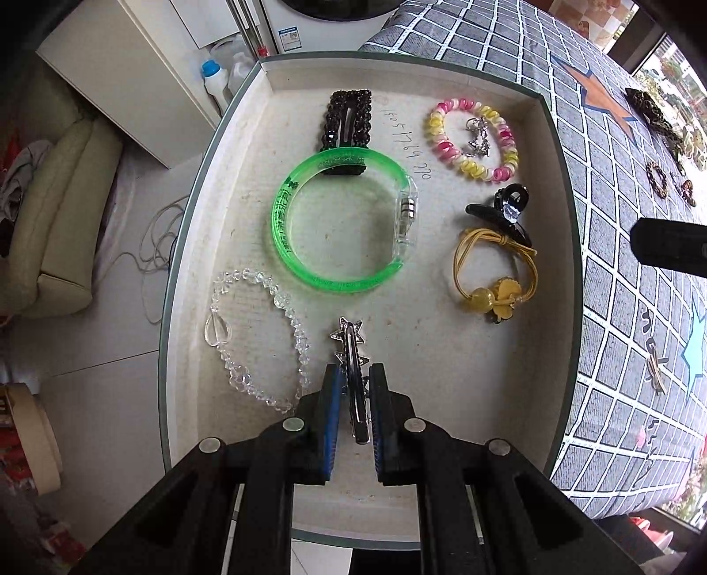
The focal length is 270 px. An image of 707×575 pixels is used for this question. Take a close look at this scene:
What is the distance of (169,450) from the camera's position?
0.111 metres

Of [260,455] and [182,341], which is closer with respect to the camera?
[260,455]

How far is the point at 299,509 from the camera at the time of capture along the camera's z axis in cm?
12.6

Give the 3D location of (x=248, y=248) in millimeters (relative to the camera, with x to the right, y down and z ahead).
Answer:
(-64, -32, 151)

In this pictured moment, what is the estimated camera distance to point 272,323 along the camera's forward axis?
0.474 feet

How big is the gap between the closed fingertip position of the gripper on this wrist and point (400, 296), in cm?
4.6

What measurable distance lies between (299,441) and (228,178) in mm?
157

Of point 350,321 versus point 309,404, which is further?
point 350,321

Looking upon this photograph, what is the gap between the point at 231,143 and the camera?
5.58 inches

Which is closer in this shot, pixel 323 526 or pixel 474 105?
pixel 323 526

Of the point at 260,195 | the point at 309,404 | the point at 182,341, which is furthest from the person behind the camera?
the point at 260,195

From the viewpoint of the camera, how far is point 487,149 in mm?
145

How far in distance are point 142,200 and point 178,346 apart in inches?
43.57

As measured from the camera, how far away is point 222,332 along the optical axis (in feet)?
0.477

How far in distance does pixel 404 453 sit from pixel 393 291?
87 millimetres

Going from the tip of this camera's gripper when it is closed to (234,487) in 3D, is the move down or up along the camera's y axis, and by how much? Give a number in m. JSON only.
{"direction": "down", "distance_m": 0.019}

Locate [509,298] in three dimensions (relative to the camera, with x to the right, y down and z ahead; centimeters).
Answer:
(8.5, -0.2, 13.5)

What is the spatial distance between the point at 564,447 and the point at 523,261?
13.8cm

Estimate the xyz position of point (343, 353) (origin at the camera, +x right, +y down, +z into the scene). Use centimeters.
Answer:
(-0.7, 2.7, 14.0)

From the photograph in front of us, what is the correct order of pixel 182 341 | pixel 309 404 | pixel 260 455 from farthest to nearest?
pixel 182 341
pixel 309 404
pixel 260 455

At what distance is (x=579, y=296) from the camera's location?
10.9 centimetres

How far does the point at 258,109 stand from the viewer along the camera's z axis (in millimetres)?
156

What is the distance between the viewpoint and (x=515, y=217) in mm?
130

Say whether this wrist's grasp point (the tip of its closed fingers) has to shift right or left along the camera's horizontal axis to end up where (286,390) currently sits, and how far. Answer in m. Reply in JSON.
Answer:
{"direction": "left", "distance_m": 0.038}

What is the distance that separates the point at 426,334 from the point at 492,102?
0.590 feet

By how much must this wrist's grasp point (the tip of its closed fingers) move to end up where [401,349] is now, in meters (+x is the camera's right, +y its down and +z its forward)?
(0.024, -0.010, 0.010)

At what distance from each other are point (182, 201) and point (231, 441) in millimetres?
951
